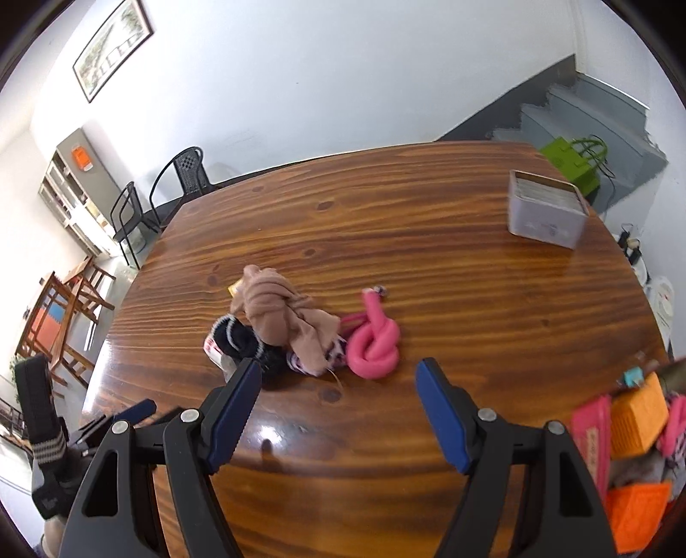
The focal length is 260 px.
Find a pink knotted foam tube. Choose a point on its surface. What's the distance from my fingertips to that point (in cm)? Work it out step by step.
Where the fingertips would meet: at (339, 365), depth ≈ 12.9 cm
Pink knotted foam tube: at (372, 355), depth ≈ 22.5 cm
Forward = object depth - fingertip depth = 22.5 - 12.9 = 9.6 cm
Right of the fingertips ≈ 3.0 cm
Down from the fingertips ≈ 1.9 cm
Straight-line distance = √(forward² + right² + down²) = √(9.6² + 3.0² + 1.9²) = 10.2 cm
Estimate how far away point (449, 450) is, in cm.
7.2
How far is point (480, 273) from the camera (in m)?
0.270
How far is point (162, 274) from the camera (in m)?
0.471
